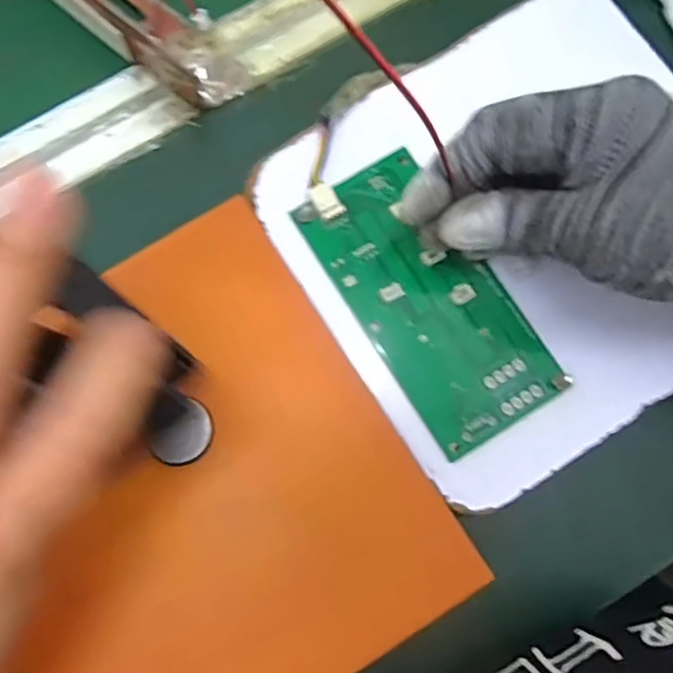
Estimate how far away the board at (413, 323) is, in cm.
28.4
